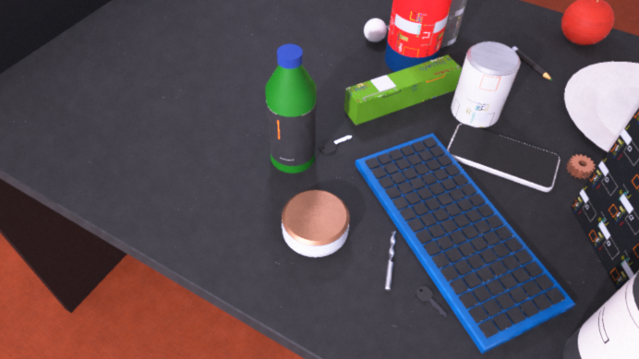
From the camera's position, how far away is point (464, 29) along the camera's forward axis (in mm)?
950

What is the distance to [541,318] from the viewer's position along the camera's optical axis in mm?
582

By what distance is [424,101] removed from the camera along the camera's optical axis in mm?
824

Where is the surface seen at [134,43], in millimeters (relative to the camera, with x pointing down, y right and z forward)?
(-238, -325, 903)

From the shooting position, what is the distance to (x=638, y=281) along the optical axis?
0.445 meters

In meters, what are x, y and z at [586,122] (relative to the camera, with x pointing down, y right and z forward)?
(-0.087, 0.408, 0.786)

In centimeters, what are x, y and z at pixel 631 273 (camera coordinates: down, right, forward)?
(10.9, 35.9, 59.3)

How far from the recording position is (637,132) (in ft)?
1.838

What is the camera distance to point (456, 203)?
68.1cm

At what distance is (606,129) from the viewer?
2.576ft

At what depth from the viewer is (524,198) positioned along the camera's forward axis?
706mm

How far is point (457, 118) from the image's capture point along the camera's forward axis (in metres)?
0.793

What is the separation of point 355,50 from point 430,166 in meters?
0.295
